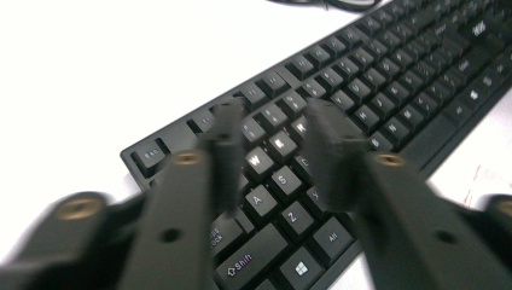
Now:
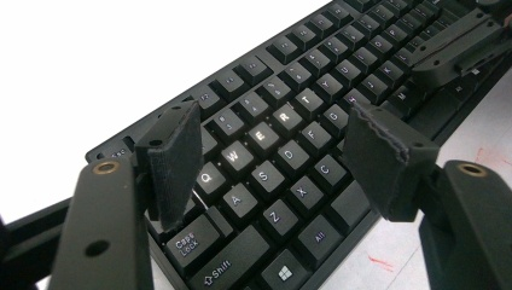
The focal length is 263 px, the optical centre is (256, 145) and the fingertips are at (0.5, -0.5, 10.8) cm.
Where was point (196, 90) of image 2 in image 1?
[221, 100]
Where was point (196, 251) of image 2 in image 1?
[221, 245]
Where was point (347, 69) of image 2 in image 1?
[357, 87]
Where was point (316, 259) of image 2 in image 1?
[330, 257]
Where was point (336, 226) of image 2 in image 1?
[347, 228]
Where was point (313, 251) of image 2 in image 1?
[327, 250]
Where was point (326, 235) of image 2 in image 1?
[339, 235]
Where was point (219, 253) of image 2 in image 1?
[241, 247]
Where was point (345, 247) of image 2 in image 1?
[356, 248]
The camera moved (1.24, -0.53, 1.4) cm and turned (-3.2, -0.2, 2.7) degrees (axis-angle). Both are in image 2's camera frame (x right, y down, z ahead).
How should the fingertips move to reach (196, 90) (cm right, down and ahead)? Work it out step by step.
Match in image 1: (221, 100)
Lens distortion: small
With the camera's turn undone = (221, 100) rotated by (3.2, 0.2, -2.7) degrees = (219, 86)
Disparity in x = 219 − 196 = 23 px
Pixels from centre = 219 − 256 = -37 px
Depth = (focal length × move right − pixels from centre × move ahead) / disparity = (263 × 1.24 − (-37) × 1.4) / 23 = (326.12 − (-51.8)) / 23 = 377.92 / 23 = 16.4 cm
Right of the camera = (x − centre x) × depth / focal length = (196 − 256) × 16.4 / 263 = -3.7 cm
Down from the camera = (y − centre y) × depth / focal length = (90 − 145) × 16.4 / 263 = -3.4 cm
Offset = (right, down, depth) − fingertips = (-3.7, -3.4, 16.4) − (0.5, -0.5, 10.8) = (-4.2, -2.9, 5.6) cm
Between the fingers? no
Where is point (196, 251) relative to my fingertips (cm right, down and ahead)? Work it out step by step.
Match in image 1: (221, 245)
Lens distortion: small
With the camera's turn undone = (221, 245) rotated by (3.2, 0.2, -2.7) degrees = (227, 230)
Disparity in x = 227 − 196 = 31 px
Pixels from centre = 227 − 256 = -29 px
Depth = (focal length × move right − pixels from centre × move ahead) / disparity = (263 × 1.24 − (-29) × 1.4) / 31 = (326.12 − (-40.6)) / 31 = 366.72 / 31 = 11.8 cm
Right of the camera = (x − centre x) × depth / focal length = (196 − 256) × 11.8 / 263 = -2.7 cm
Down from the camera = (y − centre y) × depth / focal length = (251 − 145) × 11.8 / 263 = 4.8 cm
Offset = (right, down, depth) − fingertips = (-2.7, 4.8, 11.8) − (0.5, -0.5, 10.8) = (-3.2, 5.3, 1.0) cm
Between the fingers? no
